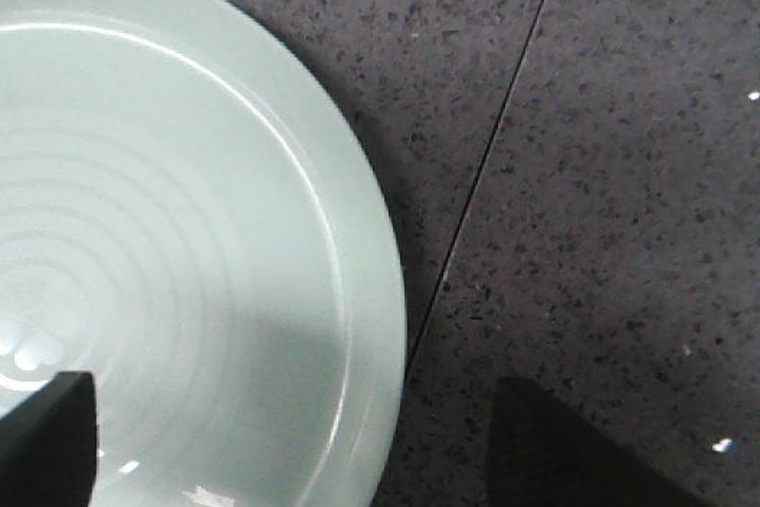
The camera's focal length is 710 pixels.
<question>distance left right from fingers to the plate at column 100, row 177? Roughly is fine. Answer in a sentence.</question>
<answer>For the fingers to line up with the plate at column 100, row 177, the hand should shift 5 centimetres to the left.</answer>
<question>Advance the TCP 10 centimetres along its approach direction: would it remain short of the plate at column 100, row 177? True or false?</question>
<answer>False</answer>
